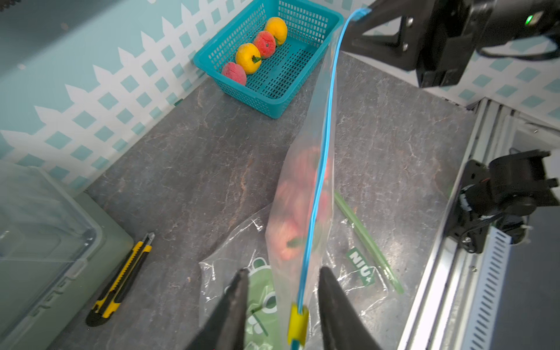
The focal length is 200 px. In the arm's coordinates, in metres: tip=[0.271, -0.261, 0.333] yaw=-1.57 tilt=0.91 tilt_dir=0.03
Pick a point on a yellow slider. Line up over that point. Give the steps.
Yellow slider: at (298, 323)
Where the gripper would land: (288, 272)
Gap right in the picture ~ 0.007 m
Gap up in the picture ~ -0.016 m
Picture right, in the arm's axes = (cos(yaw), sin(yaw)) = (cos(-1.57), sin(-1.57)) = (0.001, -1.000)
Picture up, in the arm's axes = (-sin(yaw), cos(yaw)) = (1.000, 0.001)
Move = gap right * picture right + gap up * picture up = 0.007 * (0.001, -1.000) + (-0.016) * (1.000, 0.001) = (-0.016, -0.007) m
Target = tip + move = (0.271, -0.261) + (-0.016, -0.007) = (0.255, -0.268) m
Distance to move = sqrt((-0.016)**2 + (-0.007)**2) = 0.017 m
Lined up before the move (within 0.02 m)? 0.017 < 0.02, so yes
